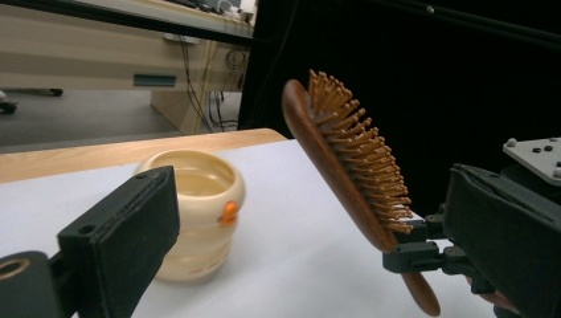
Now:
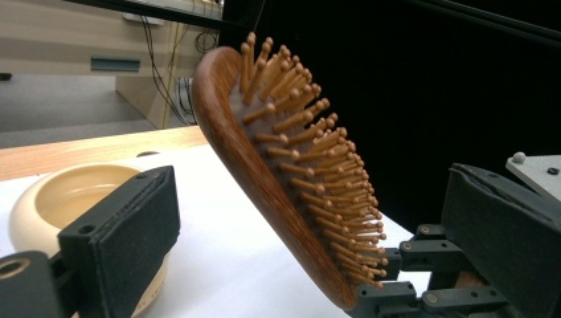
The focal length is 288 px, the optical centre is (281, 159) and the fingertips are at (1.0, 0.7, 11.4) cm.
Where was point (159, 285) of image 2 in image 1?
[222, 257]
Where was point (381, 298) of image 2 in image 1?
[412, 253]
